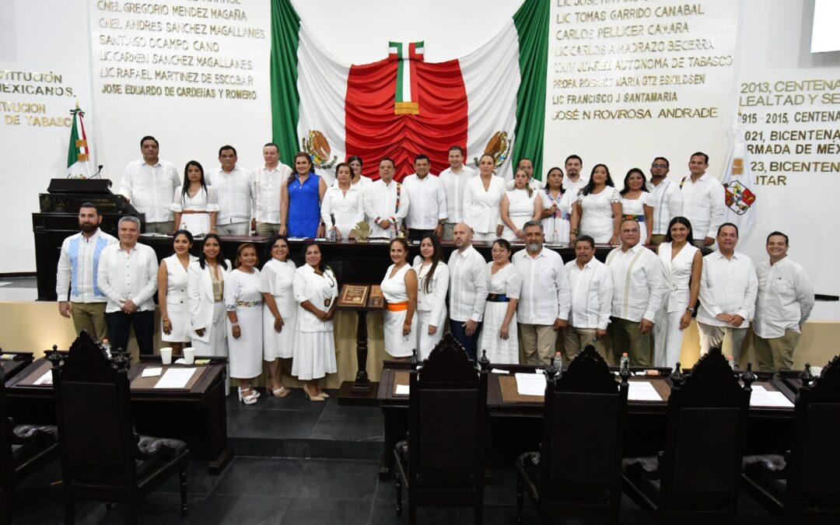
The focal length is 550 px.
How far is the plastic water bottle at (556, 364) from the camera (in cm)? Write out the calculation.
Opposite edges: (556, 351), (554, 377)
True span: about 16.7 cm
Span in pixels = sqrt((556 - 554)^2 + (377 - 351)^2) = 26 px
Depth = focal length * true span / span in pixels = 550 * 16.7 / 26 = 353.3 cm
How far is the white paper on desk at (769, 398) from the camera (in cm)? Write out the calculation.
Opposite edges: (749, 403), (794, 404)
True span: about 28.9 cm
Span in pixels = sqrt((794 - 749)^2 + (404 - 403)^2) = 45 px
Depth = focal length * true span / span in pixels = 550 * 28.9 / 45 = 353.2 cm
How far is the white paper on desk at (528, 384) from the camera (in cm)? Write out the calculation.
Opposite edges: (516, 384), (546, 384)
True span: about 20.2 cm
Span in pixels = 546 - 516 = 30 px
Depth = focal length * true span / span in pixels = 550 * 20.2 / 30 = 370.3 cm
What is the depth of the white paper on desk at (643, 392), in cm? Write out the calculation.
Opposite edges: (627, 398), (662, 398)
True span: about 23.0 cm
Span in pixels = 662 - 627 = 35 px
Depth = focal length * true span / span in pixels = 550 * 23.0 / 35 = 361.4 cm
